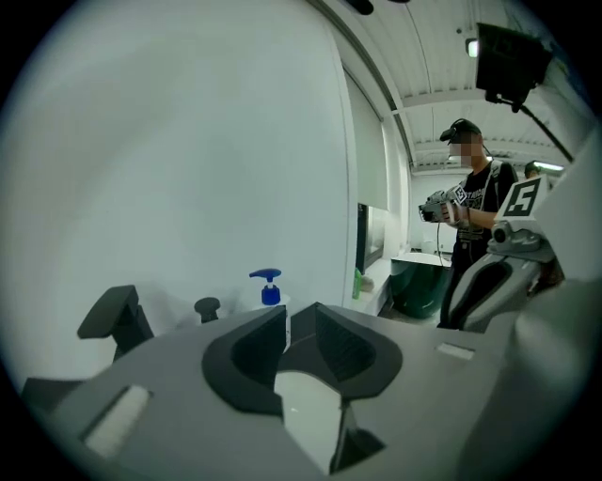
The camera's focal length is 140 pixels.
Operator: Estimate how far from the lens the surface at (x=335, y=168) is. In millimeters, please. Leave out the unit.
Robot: 452
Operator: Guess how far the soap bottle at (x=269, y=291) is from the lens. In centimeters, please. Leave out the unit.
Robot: 21.7
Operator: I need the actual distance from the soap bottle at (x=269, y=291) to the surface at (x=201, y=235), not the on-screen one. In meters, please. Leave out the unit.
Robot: 0.141
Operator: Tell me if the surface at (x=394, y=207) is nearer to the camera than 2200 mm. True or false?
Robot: True
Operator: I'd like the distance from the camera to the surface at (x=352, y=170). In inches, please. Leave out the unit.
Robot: 21.0
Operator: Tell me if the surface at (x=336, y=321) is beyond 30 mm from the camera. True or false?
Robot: True
